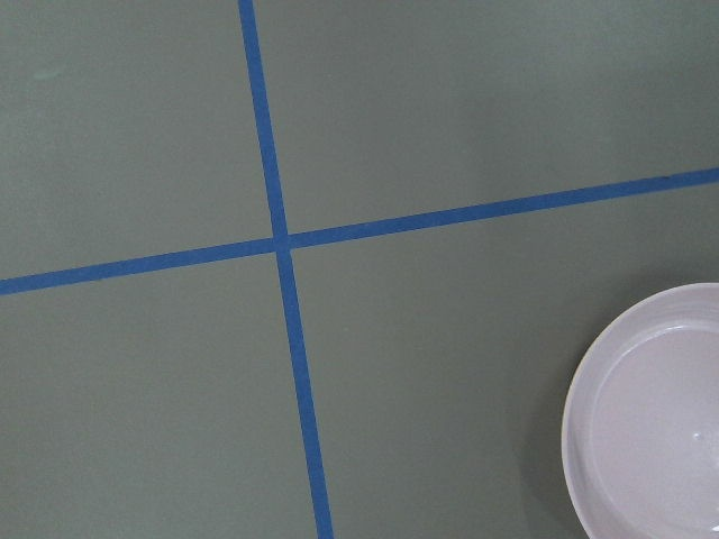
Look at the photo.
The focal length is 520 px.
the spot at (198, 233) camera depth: 351 mm.
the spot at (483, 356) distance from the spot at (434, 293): 53 mm.
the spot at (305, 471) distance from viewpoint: 339 mm.
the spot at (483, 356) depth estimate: 346 mm.
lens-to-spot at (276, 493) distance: 337 mm.
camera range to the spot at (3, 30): 361 mm.
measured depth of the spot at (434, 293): 349 mm.
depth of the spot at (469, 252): 352 mm.
